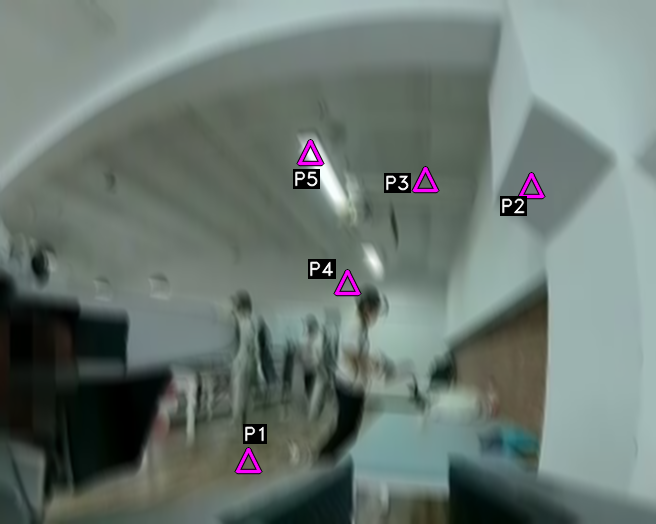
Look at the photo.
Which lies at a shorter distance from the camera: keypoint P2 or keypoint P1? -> keypoint P2
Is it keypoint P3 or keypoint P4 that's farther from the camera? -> keypoint P4
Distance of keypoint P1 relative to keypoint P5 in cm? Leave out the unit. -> 284
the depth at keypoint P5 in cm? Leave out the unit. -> 265
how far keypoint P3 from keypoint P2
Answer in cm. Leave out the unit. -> 261
